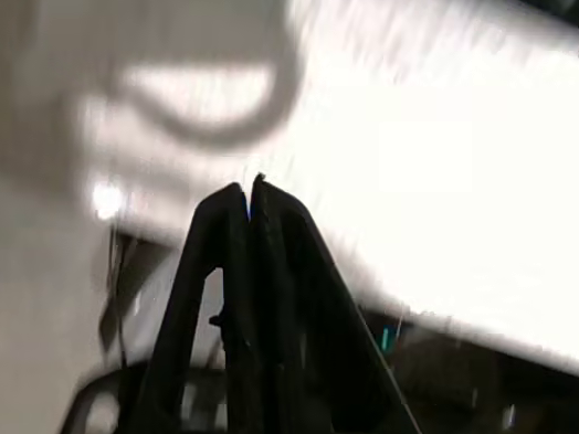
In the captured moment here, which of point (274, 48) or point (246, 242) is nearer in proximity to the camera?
point (246, 242)

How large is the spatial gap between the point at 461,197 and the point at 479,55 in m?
0.06

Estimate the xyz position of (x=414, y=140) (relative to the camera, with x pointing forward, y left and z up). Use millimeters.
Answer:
(264, -43, 27)

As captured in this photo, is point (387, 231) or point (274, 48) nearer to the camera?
point (274, 48)

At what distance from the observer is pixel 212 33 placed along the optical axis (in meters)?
0.23

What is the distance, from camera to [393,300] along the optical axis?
303 mm

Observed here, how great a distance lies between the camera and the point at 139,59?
0.23 metres

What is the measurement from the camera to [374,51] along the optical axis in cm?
24.3

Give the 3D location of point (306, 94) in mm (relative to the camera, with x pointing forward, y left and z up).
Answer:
(247, -5, 41)

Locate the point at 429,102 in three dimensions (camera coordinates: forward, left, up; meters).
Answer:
(0.257, -0.046, 0.039)

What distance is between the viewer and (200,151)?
252 mm

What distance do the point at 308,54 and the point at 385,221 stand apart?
0.246ft

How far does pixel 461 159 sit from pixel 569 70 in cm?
4.5

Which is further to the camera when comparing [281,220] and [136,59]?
[136,59]

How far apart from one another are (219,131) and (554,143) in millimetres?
122

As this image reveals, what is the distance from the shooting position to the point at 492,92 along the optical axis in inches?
10.21

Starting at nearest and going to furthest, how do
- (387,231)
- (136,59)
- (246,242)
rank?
(246,242)
(136,59)
(387,231)

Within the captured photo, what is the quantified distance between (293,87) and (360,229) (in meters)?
0.07

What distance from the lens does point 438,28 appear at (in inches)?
9.56

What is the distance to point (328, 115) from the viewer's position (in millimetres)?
253

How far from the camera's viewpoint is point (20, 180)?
0.24 m

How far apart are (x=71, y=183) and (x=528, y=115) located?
0.534 ft

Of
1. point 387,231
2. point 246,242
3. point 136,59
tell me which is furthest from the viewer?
point 387,231
